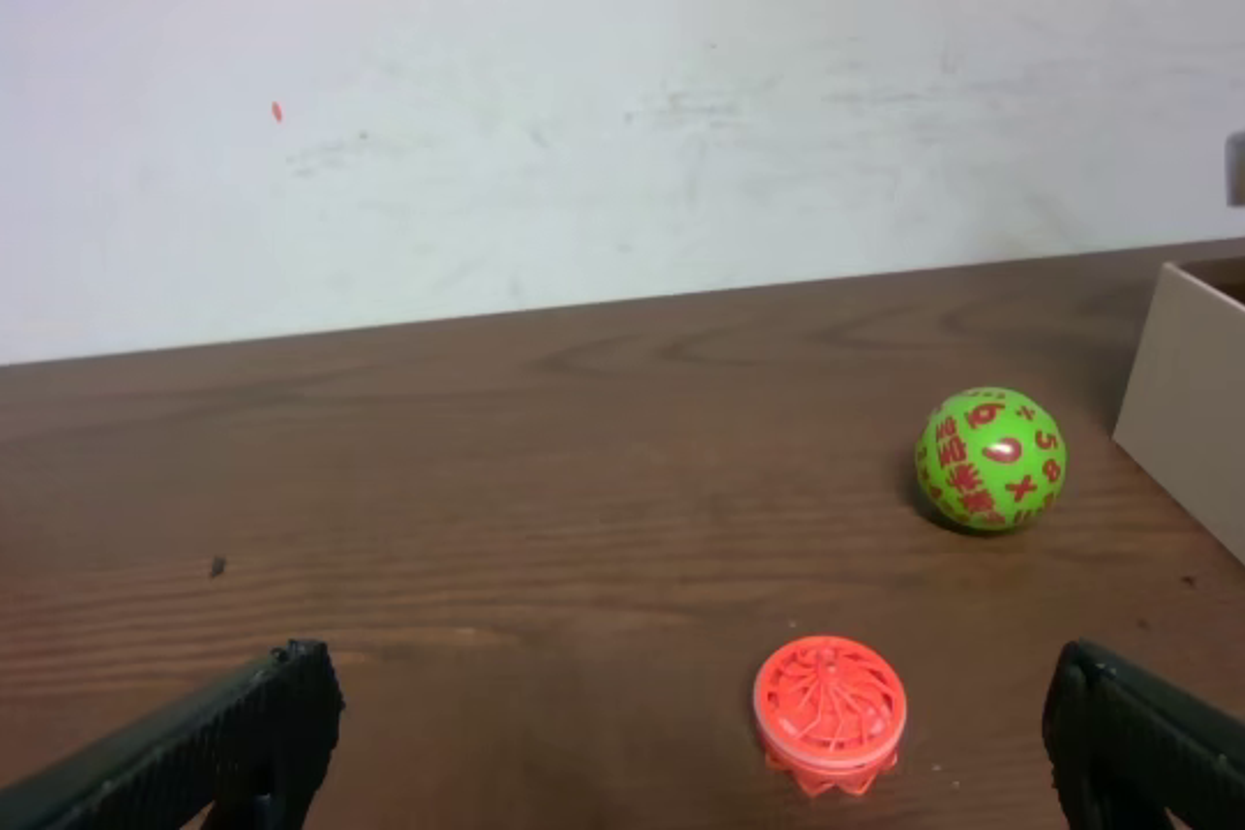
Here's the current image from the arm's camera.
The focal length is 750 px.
how wide the orange toy is?
5.0 cm.

